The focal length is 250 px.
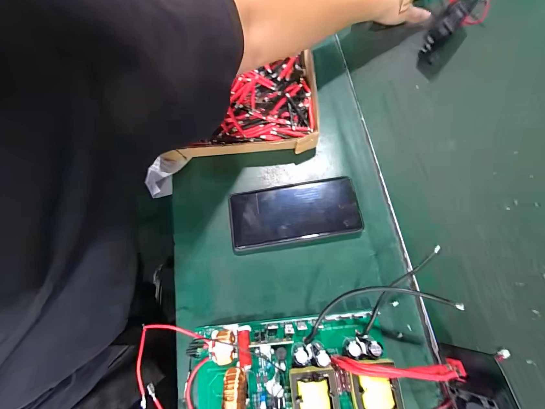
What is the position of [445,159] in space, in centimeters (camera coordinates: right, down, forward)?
(25.9, -6.8, 37.3)

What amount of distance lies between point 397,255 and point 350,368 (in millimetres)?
140

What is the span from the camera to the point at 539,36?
55.0 centimetres

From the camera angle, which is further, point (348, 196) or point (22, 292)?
point (348, 196)

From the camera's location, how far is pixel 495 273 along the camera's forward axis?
31.1cm

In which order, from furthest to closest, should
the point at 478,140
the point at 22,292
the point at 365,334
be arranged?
the point at 478,140 > the point at 365,334 > the point at 22,292

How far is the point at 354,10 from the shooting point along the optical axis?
12.80 inches

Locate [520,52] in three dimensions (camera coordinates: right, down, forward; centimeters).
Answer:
(56.9, -34.9, 57.3)

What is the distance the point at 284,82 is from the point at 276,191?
17.5cm

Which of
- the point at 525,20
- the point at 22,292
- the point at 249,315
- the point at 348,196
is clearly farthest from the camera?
the point at 525,20

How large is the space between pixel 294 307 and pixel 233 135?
0.796ft

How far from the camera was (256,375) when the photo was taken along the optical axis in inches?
10.68

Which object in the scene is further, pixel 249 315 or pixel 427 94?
pixel 427 94

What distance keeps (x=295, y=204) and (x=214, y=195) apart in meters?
0.112

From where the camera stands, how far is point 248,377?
10.68 inches

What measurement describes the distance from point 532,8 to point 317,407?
0.870 m

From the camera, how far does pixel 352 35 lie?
0.453 m

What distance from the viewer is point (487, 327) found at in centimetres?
28.8

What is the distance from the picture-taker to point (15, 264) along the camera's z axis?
16.9 centimetres

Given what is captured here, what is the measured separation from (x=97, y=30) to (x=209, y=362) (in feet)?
1.008

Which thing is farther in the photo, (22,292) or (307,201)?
(307,201)

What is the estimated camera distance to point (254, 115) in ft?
1.173

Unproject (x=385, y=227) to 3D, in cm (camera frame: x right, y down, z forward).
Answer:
(14.6, 3.0, 32.2)
